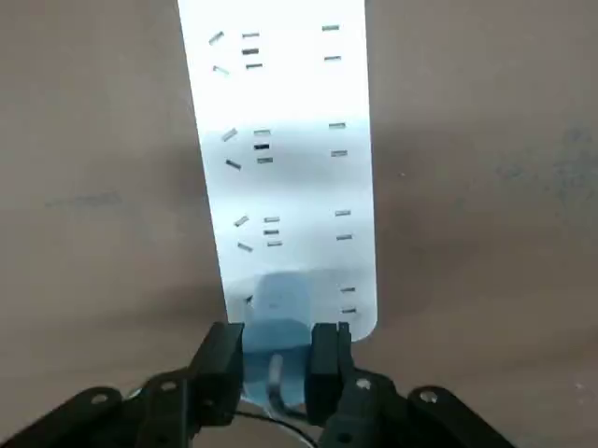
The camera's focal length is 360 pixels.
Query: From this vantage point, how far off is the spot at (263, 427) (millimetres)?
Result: In this image, the depth of the spot at (263, 427) is roughly 241 mm.
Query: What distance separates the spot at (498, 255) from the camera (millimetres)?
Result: Measured from the camera, the spot at (498, 255) is 212 mm away.
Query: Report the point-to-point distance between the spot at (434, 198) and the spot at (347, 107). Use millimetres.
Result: The estimated distance from the spot at (347, 107) to the spot at (434, 198) is 74 mm.
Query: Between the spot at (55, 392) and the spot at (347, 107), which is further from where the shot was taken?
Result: Of the spot at (347, 107) and the spot at (55, 392), the camera is farther from the spot at (55, 392).
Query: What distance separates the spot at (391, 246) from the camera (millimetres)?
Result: Measured from the camera, the spot at (391, 246) is 209 mm away.
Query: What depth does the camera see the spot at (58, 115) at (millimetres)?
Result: Along the camera's viewing axis, the spot at (58, 115) is 184 mm out.
